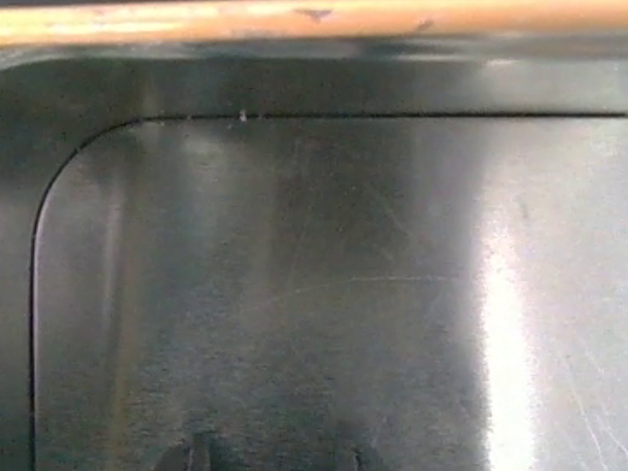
distance from pixel (133, 199) to pixel (590, 320) (mm) ... 69
pixel (190, 364) range from camera (mm) ... 99
true distance pixel (61, 240) to pixel (335, 335) (mm) ... 44
depth of pixel (421, 80) (mm) ... 72
pixel (394, 276) depth (from camera) (mm) ... 99
pixel (133, 199) range from camera (mm) ... 100
depth at pixel (335, 335) (mm) ... 99
